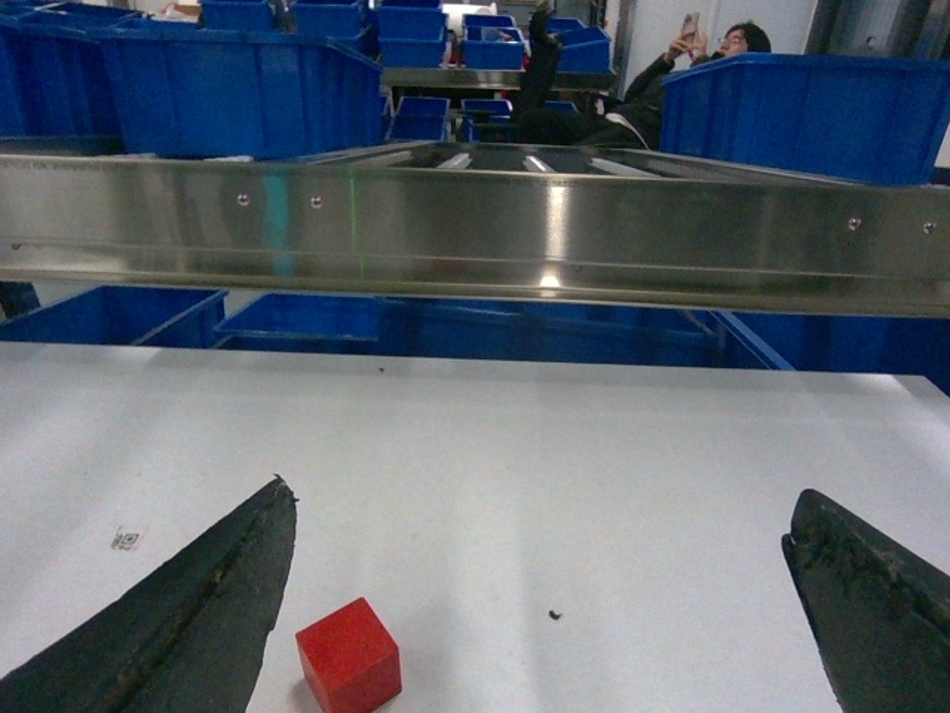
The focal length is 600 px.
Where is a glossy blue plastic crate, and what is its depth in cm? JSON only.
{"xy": [305, 97], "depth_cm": 89.6}
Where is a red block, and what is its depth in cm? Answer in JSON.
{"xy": [348, 649], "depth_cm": 26.7}
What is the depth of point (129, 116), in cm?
90.4
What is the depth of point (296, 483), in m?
0.41
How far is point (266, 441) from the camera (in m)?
0.45
